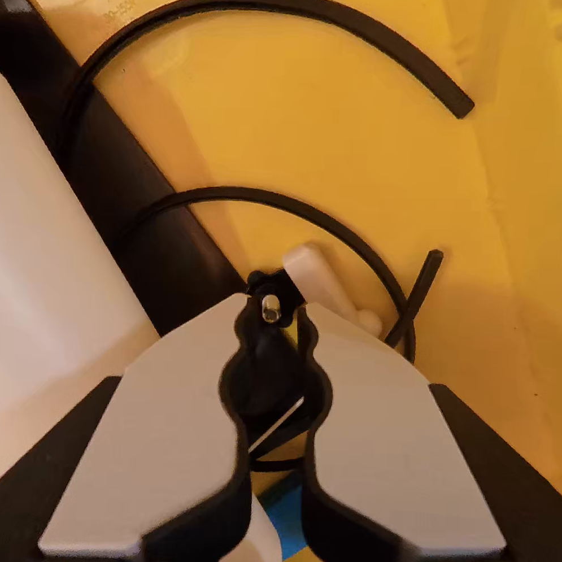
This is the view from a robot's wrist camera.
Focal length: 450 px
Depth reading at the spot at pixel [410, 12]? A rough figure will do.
Along the camera's viewing axis, the spot at pixel [410, 12] is 0.14 m out.

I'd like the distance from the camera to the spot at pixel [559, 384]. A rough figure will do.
The spot at pixel [559, 384] appears at a camera distance of 0.16 m.

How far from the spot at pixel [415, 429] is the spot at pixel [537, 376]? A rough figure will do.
The Euclidean distance from the spot at pixel [537, 376] to the spot at pixel [415, 429] measures 0.12 m.

